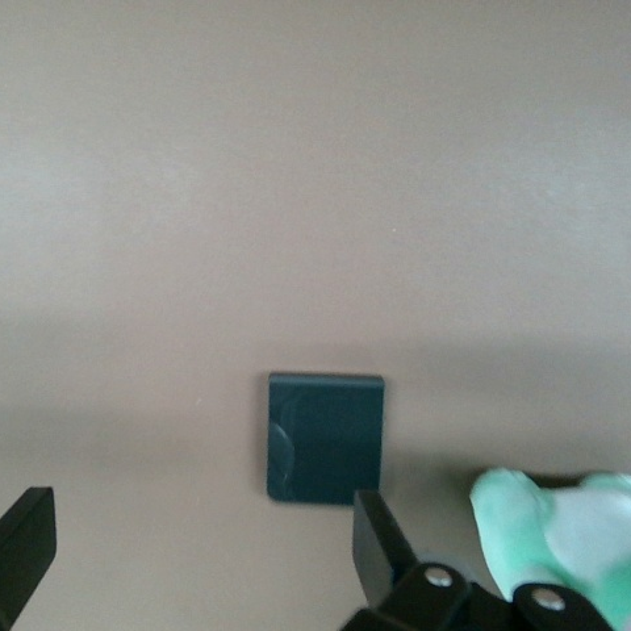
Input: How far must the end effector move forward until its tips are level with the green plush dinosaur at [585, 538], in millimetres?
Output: Approximately 67 mm
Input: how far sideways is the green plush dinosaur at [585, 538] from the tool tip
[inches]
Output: Right: 6.8 in
